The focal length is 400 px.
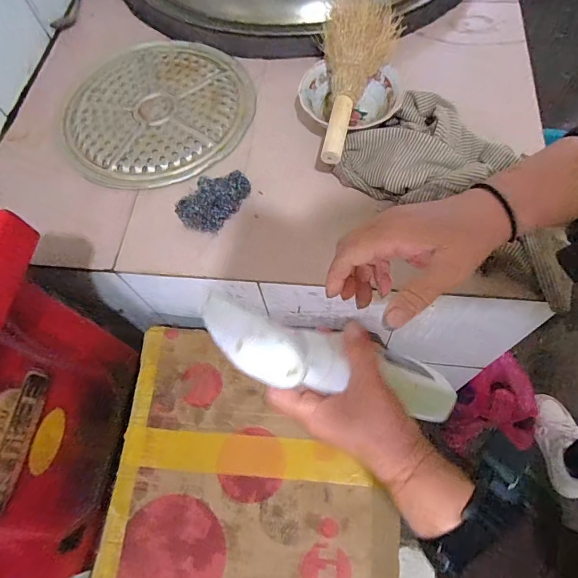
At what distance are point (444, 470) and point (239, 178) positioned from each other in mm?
440

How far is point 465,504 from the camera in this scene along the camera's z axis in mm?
248

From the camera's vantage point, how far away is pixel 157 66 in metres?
0.719

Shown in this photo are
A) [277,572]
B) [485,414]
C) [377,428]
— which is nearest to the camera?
[377,428]

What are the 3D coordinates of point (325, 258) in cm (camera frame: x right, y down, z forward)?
(5.1, -4.2, 54.5)

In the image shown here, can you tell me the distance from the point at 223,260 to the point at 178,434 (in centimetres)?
27.6

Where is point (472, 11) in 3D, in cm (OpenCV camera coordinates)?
(33.9, -51.0, 72.5)

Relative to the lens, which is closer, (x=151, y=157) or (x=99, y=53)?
(x=151, y=157)

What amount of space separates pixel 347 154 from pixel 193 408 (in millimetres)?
444

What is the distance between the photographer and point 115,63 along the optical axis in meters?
0.729

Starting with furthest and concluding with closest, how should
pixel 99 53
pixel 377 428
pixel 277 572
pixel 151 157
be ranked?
pixel 99 53, pixel 151 157, pixel 277 572, pixel 377 428

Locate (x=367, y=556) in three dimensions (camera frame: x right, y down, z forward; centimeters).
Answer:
(10.7, 36.1, 52.2)

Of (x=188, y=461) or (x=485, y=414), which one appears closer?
(x=188, y=461)

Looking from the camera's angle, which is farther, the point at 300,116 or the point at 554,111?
the point at 554,111

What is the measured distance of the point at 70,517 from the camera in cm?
50.5

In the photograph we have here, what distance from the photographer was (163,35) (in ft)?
2.537

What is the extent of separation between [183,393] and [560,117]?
71.81 inches

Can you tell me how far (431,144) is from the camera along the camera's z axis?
52.0 cm

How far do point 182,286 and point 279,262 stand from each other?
0.143m

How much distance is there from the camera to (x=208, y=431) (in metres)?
0.605

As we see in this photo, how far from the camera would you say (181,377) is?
63.9 centimetres

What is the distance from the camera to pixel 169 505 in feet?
1.870

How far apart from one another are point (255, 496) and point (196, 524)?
0.293ft
